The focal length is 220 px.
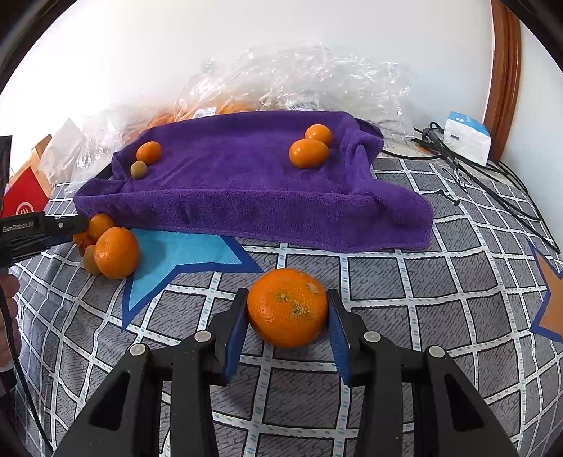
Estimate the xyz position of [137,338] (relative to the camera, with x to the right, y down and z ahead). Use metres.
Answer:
(-0.096, 0.071, 0.110)

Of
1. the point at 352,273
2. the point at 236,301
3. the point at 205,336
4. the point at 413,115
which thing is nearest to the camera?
the point at 205,336

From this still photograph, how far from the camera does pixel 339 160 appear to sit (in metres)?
0.23

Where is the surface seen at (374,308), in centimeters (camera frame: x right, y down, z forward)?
(5.5, 4.8, 11.8)

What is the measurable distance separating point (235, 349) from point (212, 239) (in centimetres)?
10.7

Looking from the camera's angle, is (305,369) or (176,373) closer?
(176,373)

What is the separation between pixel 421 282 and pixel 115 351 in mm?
214

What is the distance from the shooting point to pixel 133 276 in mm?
147

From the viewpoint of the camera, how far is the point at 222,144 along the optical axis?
0.949 ft

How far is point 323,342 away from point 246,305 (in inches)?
1.89

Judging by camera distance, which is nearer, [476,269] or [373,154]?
[476,269]

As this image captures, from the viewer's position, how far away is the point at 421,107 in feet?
1.18

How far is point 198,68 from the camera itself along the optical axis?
37.3 cm

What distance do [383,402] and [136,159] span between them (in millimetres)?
376

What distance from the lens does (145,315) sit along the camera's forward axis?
0.12 m

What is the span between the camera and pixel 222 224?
0.16 metres

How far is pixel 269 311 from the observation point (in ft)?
0.30

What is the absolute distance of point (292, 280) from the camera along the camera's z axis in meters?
0.10

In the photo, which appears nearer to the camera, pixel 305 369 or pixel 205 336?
pixel 205 336

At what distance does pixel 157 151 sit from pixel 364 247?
0.29 m

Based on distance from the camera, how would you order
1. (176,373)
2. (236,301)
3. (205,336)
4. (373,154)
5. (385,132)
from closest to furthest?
(176,373) < (205,336) < (236,301) < (373,154) < (385,132)

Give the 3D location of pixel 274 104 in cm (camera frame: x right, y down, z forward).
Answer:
(-1.3, -20.0, 31.7)

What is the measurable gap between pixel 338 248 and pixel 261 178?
0.351 ft
